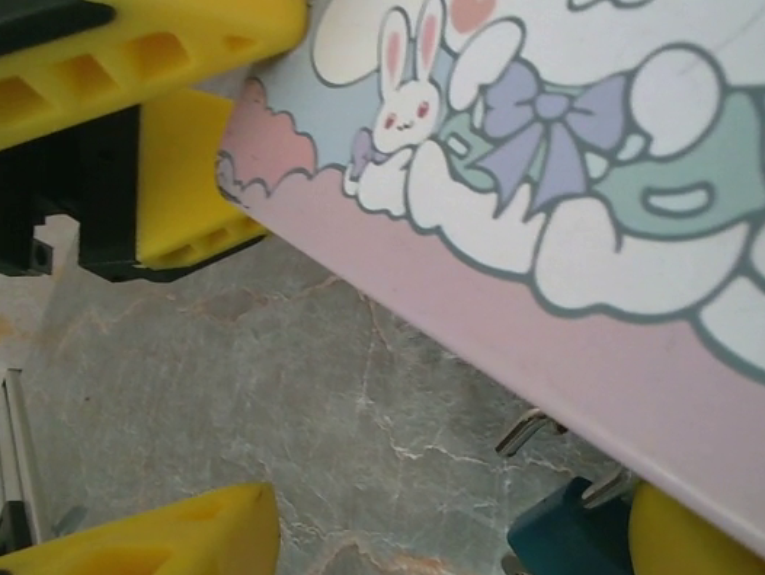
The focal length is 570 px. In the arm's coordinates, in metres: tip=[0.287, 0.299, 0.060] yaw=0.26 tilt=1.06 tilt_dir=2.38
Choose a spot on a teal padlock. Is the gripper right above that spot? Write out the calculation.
Teal padlock: at (572, 546)
Spot straight below the gripper: (543, 512)
Offset right in the image ≈ 0.005 m
Offset up in the image ≈ -0.007 m
Image right, in the arm's axes = (cos(yaw), sin(yaw)) = (cos(0.26), sin(0.26)) = (0.966, 0.257)
Image up, in the arm's axes = (-sin(yaw), cos(yaw)) = (-0.257, 0.966)
Move = offset right × image right + offset up × image up = 0.005 × (0.966, 0.257) + (-0.007) × (-0.257, 0.966) = (0.007, -0.005) m
New position = tip + move = (0.287, 0.299) + (0.007, -0.005) = (0.294, 0.294) m
Length of the move = √(0.007² + (-0.005)²) = 0.009 m
Lined up (within 0.02 m)? 0.009 < 0.02, so yes
